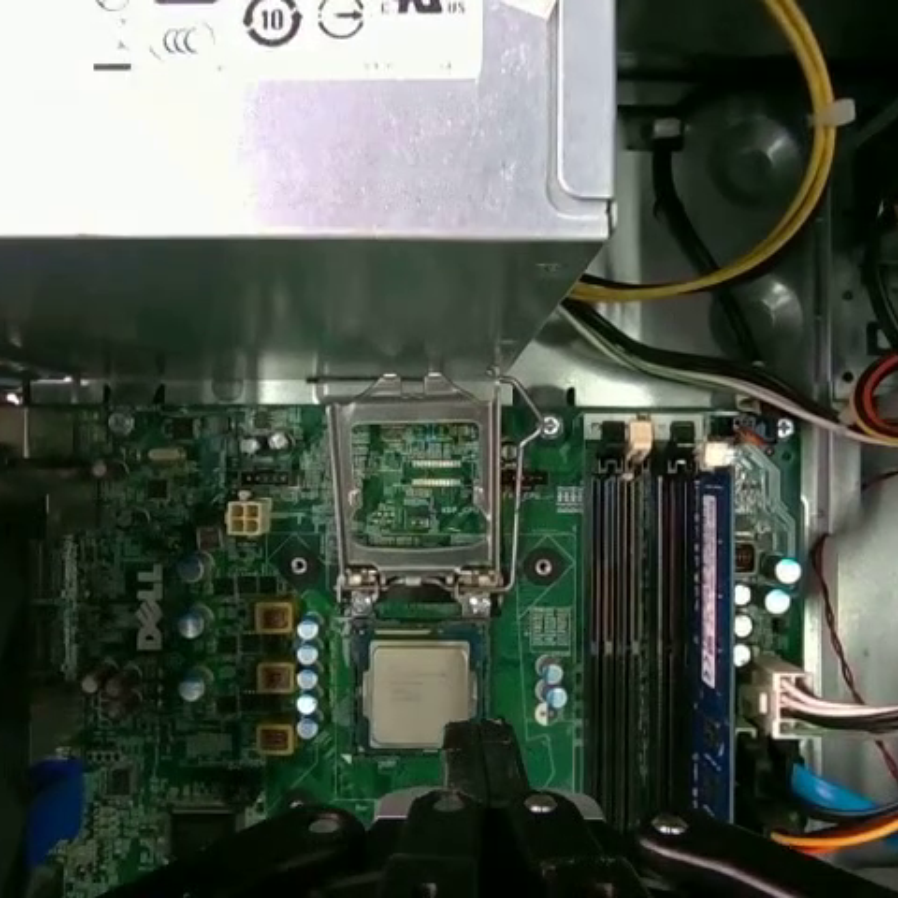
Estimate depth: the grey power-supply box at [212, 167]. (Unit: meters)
roughly 0.088 meters
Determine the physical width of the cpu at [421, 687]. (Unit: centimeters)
roughly 3.3 centimeters
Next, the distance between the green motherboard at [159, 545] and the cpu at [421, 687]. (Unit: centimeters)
roughly 9.2 centimeters
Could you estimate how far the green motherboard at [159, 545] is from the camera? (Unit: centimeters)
roughly 22.8 centimeters
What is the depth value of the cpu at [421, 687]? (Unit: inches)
roughly 8.8 inches
